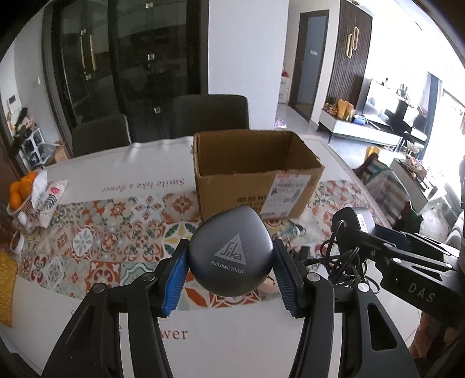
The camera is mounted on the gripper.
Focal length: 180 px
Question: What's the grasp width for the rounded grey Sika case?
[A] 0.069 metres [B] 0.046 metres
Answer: B

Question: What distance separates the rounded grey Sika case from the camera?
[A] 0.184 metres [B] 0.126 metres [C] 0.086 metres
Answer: C

